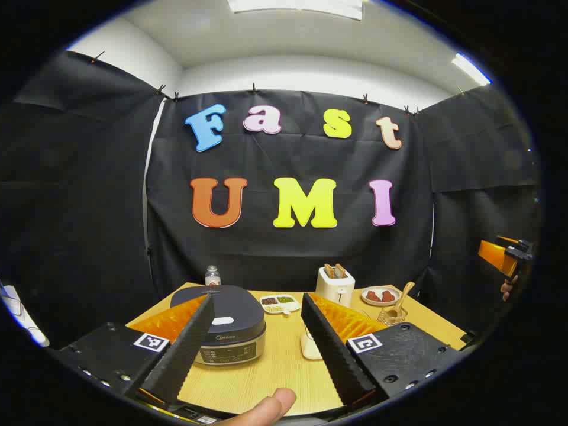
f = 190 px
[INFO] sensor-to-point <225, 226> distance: 92.7 centimetres
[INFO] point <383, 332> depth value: 6.9 centimetres
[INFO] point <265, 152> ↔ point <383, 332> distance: 101.0 centimetres
